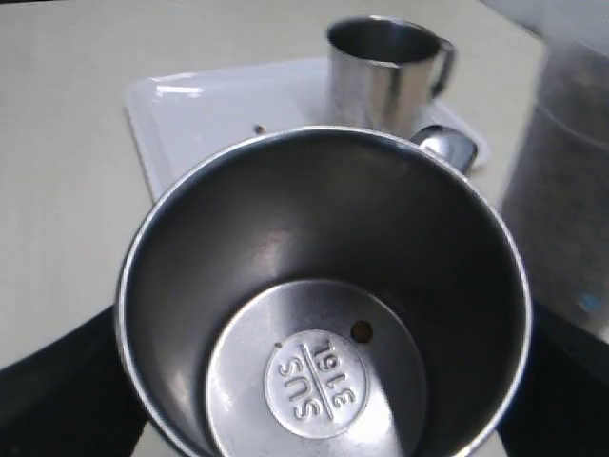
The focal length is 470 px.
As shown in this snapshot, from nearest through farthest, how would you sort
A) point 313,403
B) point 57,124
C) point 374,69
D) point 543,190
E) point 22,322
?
point 313,403
point 543,190
point 22,322
point 374,69
point 57,124

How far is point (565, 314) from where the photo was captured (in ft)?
0.71

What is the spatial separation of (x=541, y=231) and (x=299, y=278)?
5.25 inches

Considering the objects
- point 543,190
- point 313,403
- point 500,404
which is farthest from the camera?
point 543,190

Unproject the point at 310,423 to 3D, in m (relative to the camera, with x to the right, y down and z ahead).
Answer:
(0.002, 0.046, 0.101)

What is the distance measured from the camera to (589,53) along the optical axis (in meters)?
0.17

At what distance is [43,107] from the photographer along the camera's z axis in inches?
15.81

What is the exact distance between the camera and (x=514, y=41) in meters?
0.61

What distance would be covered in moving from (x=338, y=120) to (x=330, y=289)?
28.3 cm

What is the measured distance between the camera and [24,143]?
1.186 ft

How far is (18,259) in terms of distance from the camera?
10.97 inches

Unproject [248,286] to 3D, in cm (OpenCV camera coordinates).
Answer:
(-1.4, 2.0, 12.2)

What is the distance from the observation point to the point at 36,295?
261 mm

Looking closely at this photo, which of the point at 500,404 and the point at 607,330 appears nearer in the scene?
the point at 500,404

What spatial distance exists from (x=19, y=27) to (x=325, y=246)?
1.772ft

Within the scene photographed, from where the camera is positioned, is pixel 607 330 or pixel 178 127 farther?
pixel 178 127

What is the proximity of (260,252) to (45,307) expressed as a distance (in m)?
0.19

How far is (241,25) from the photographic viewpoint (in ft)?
1.88

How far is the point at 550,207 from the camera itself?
0.20 m

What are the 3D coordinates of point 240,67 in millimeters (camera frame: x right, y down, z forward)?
(-64, -144, 477)

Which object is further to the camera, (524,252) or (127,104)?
(127,104)

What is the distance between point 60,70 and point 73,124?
99mm
